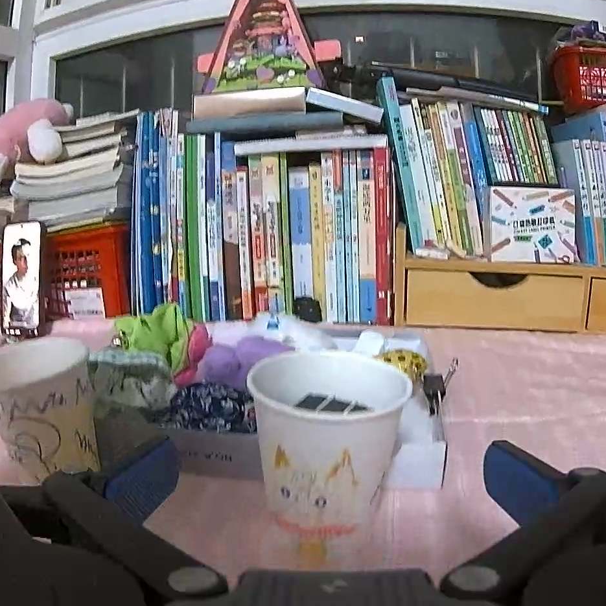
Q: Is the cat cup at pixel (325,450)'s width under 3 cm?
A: nope
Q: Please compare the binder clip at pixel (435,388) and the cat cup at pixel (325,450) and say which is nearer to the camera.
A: the cat cup
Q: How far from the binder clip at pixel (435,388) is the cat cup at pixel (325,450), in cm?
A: around 17 cm
